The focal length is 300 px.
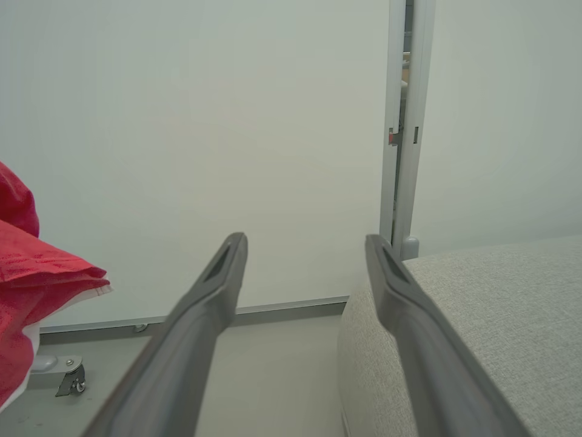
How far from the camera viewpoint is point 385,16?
0.543 m

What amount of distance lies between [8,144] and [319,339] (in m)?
0.801

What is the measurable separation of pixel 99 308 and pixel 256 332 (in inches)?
15.87

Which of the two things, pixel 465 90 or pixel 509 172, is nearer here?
pixel 465 90

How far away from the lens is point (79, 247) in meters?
0.675

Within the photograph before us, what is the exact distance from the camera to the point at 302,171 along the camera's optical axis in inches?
25.32

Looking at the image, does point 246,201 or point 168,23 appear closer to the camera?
point 168,23

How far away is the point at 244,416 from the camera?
591 mm

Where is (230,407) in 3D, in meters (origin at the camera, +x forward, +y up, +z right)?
(0.612, -0.392, -0.125)

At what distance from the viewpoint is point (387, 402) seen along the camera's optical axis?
11.65 inches

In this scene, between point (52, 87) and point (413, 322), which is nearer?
point (413, 322)

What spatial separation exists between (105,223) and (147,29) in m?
0.405

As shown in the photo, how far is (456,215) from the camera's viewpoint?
70.4 centimetres

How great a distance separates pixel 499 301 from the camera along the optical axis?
32.7cm

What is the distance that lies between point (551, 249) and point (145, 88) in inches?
28.45

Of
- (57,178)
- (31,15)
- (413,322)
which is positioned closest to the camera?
(413,322)

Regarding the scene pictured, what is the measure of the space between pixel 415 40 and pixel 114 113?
1.961 feet

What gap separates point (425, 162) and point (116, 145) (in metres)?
0.650

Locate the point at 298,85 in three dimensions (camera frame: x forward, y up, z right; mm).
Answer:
(576, 258, 15)

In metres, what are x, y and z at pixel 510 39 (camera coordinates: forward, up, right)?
(0.558, 0.353, 0.431)

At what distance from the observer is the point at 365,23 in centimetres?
54.2

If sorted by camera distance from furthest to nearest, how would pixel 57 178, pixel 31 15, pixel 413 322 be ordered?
pixel 57 178 → pixel 31 15 → pixel 413 322

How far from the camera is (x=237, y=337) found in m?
0.782
